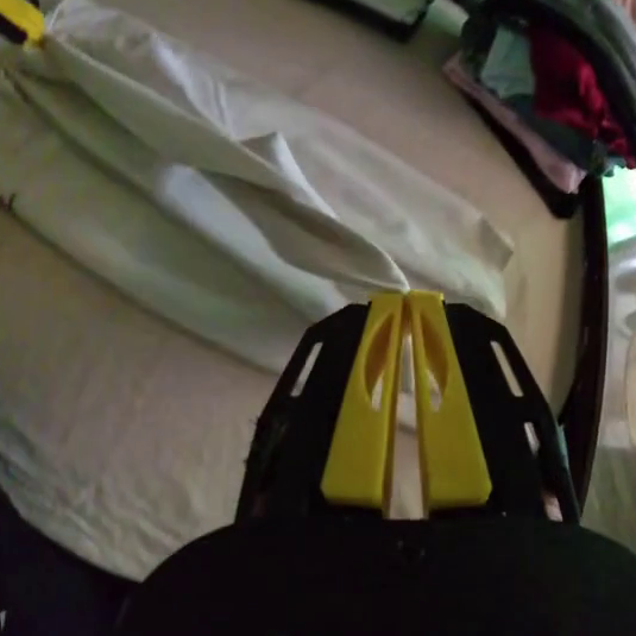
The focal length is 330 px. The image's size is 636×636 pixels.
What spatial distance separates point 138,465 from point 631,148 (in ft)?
2.098

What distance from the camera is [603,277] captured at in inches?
13.04

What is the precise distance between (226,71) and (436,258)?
29.4 centimetres

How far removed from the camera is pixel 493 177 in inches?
14.13

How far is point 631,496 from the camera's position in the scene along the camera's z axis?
0.889 ft

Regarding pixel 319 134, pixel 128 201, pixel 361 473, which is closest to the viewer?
pixel 361 473

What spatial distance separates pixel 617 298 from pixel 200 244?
507 mm

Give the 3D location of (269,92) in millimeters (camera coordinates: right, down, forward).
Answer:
(-62, -227, 298)

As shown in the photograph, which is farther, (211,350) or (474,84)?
(474,84)

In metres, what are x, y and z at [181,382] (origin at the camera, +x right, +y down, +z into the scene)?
(-0.101, 0.047, 0.238)

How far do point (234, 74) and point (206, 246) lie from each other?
0.199 m

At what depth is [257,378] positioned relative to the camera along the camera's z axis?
0.819 feet

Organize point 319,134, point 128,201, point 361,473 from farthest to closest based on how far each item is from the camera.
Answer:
1. point 319,134
2. point 128,201
3. point 361,473

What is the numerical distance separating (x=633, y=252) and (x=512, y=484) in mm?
591

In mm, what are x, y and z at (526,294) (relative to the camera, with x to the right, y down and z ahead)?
(241, -26, 335)

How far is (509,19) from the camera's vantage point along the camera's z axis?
23.8 centimetres

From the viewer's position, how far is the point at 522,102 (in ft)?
1.038

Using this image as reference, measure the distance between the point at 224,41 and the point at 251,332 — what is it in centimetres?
32.6

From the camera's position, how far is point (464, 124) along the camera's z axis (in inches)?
14.43

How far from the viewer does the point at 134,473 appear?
0.715 ft

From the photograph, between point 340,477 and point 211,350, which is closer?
point 340,477

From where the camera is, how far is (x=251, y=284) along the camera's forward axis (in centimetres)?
25.5

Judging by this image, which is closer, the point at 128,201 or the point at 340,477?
the point at 340,477
